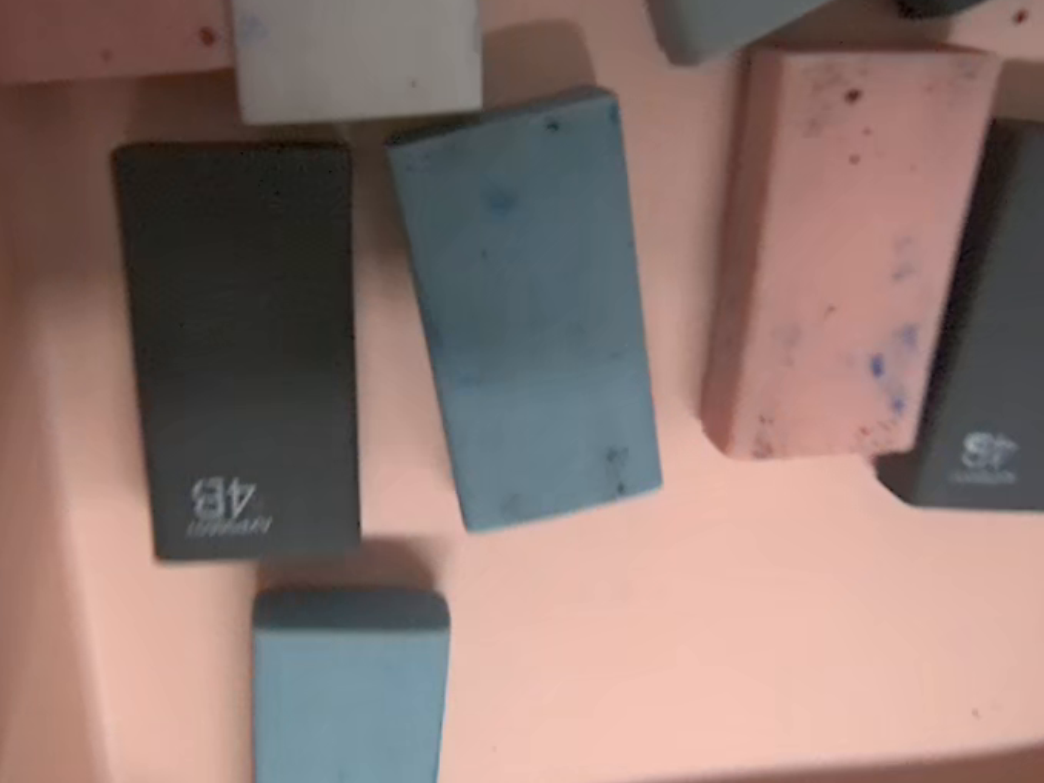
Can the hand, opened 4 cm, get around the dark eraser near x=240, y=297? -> yep
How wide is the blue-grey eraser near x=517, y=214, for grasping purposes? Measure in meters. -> 0.024 m
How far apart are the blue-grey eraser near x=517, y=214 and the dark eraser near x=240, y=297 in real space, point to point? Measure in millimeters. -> 31 mm
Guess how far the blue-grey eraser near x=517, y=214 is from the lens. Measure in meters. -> 0.109 m
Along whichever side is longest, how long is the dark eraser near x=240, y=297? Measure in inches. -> 1.7 in
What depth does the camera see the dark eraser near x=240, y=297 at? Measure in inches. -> 4.4 in
